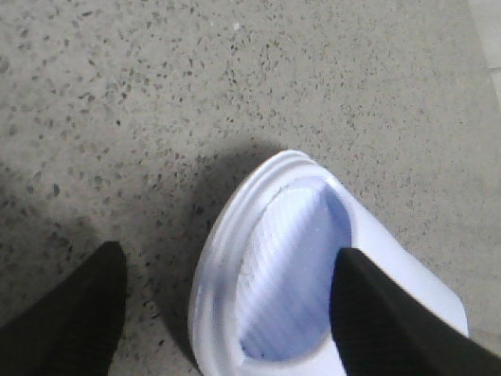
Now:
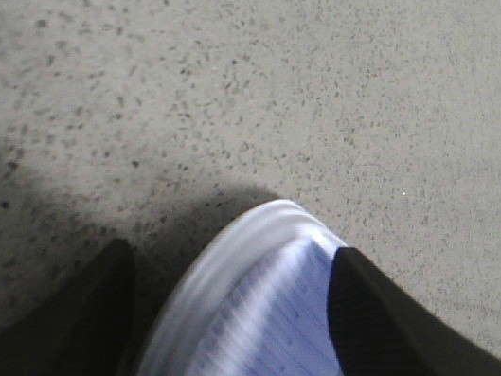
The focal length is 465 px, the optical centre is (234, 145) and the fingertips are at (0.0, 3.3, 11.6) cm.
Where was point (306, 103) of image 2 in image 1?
[318, 87]
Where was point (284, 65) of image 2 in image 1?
[303, 54]
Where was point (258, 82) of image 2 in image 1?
[283, 64]
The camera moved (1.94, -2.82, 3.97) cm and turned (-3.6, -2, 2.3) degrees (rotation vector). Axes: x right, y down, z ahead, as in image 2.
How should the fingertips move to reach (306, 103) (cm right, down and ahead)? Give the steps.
Match in image 1: (318, 87)
Lens distortion: small
With the camera's turn undone = (318, 87) rotated by (3.6, 2, -2.3) degrees = (333, 53)
Disparity in y = 53 - 103 = -50 px
Pixels from centre = 53 - 145 = -92 px
Depth = (focal length * move down - pixels from centre * move ahead) / disparity = (465 * (-2.82) - (-92) * 3.97) / (-50) = (-1311.3 - (-365.24)) / (-50) = -946.06 / (-50) = 18.9 cm
Right of the camera = (x - centre x) * depth / focal length = (306 - 234) * 18.9 / 465 = 2.9 cm
Down from the camera = (y - centre y) * depth / focal length = (103 - 145) * 18.9 / 465 = -1.7 cm
From the fingertips = (right, down, depth) - fingertips = (2.9, -1.7, 18.9) - (0.0, 3.3, 11.6) = (2.9, -5.0, 7.3) cm
Between the fingers? no
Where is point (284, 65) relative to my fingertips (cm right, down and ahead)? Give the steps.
Match in image 1: (303, 54)
Lens distortion: small
With the camera's turn undone = (303, 54) rotated by (3.6, 2, -2.3) degrees = (316, 20)
Disparity in y = 20 - 65 = -45 px
Pixels from centre = 20 - 145 = -125 px
Depth = (focal length * move down - pixels from centre * move ahead) / disparity = (465 * (-2.82) - (-125) * 3.97) / (-45) = (-1311.3 - (-496.25)) / (-45) = -815.05 / (-45) = 18.1 cm
Right of the camera = (x - centre x) * depth / focal length = (284 - 234) * 18.1 / 465 = 1.9 cm
Down from the camera = (y - centre y) * depth / focal length = (65 - 145) * 18.1 / 465 = -3.1 cm
From the fingertips = (right, down, depth) - fingertips = (1.9, -3.1, 18.1) - (0.0, 3.3, 11.6) = (1.9, -6.4, 6.5) cm
Between the fingers? no
